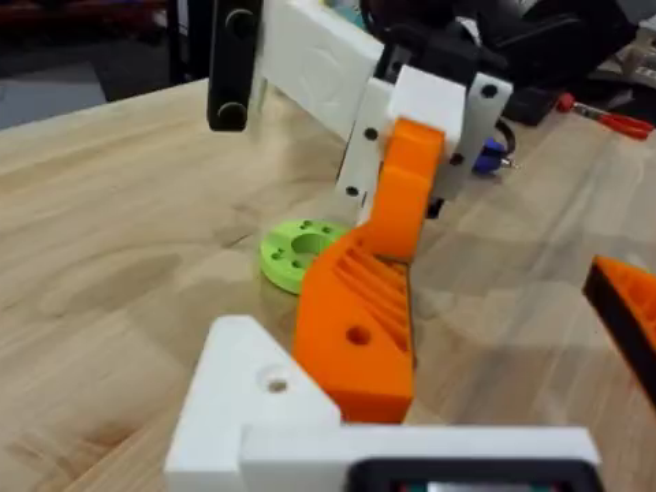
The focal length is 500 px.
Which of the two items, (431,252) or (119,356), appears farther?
(431,252)

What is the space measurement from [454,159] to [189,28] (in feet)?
6.323

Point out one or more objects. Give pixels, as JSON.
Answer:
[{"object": "lime-green ring-shaped disc", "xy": [297, 253]}]

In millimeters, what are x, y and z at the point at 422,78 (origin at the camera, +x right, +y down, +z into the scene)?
(44, -77, 227)

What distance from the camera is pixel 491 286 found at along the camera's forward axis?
445 millimetres

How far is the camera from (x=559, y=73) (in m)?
0.349

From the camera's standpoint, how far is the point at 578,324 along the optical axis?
1.369ft

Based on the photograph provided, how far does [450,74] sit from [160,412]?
25.6 centimetres

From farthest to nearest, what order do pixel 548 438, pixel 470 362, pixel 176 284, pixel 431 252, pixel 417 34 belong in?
1. pixel 431 252
2. pixel 176 284
3. pixel 470 362
4. pixel 417 34
5. pixel 548 438

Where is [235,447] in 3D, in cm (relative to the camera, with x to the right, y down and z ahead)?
(-1.9, 4.2, 10.4)

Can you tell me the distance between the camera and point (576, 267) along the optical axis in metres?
0.484

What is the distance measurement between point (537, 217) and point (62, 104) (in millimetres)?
1296

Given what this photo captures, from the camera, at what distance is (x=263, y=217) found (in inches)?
19.33

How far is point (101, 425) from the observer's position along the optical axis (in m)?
0.301

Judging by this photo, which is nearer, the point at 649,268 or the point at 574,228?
the point at 649,268

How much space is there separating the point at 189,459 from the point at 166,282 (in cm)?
32.1

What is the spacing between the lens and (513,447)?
9.2 cm

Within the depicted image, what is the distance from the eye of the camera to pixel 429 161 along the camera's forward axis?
0.601ft
